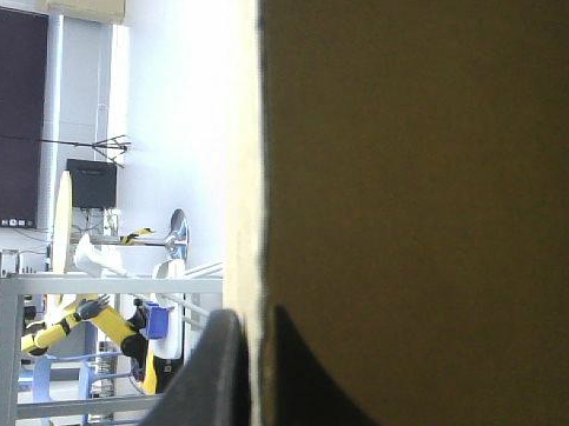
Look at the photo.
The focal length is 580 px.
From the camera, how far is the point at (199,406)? 0.08 meters
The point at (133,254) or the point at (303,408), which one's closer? the point at (303,408)
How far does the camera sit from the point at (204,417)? 0.08 meters
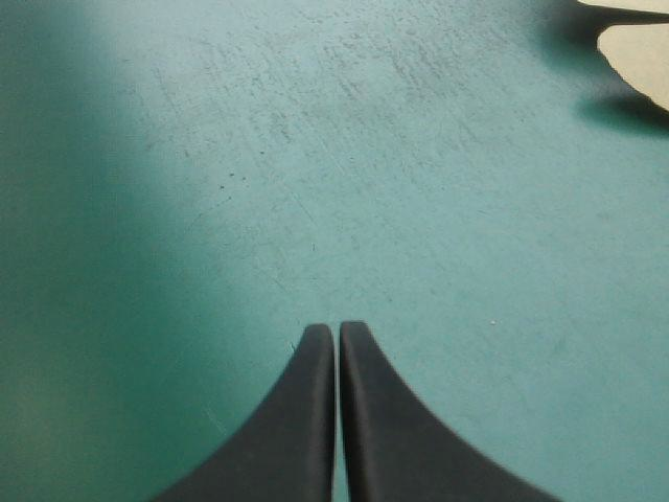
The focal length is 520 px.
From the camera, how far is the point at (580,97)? 0.40 meters
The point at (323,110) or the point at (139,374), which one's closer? the point at (139,374)
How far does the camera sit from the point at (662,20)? 0.46 meters
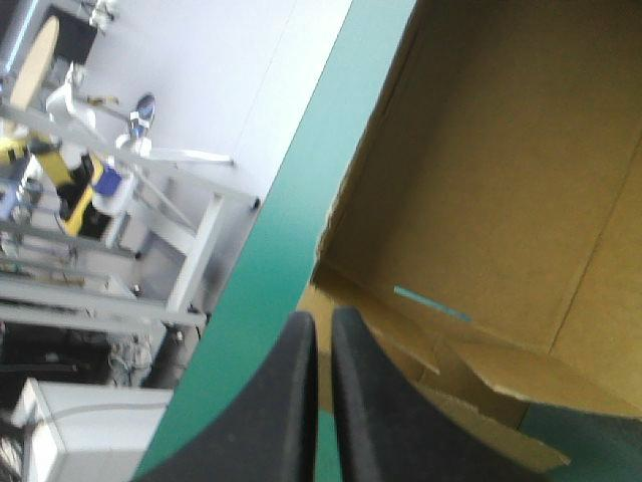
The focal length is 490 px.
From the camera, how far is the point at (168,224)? 2.42 meters
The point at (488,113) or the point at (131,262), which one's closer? the point at (488,113)
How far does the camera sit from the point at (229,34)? 3.00 meters
